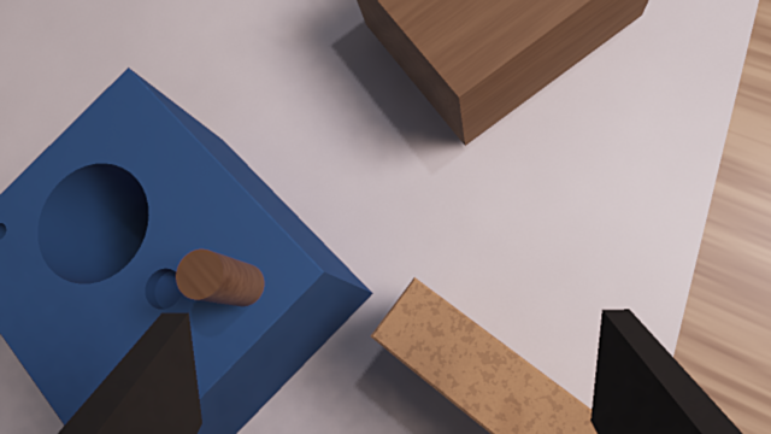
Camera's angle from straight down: 16 degrees
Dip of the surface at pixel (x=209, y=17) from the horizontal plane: 0 degrees
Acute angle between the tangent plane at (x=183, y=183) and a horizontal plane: 0 degrees
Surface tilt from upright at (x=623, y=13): 0 degrees
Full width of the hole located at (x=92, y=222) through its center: 4 centimeters
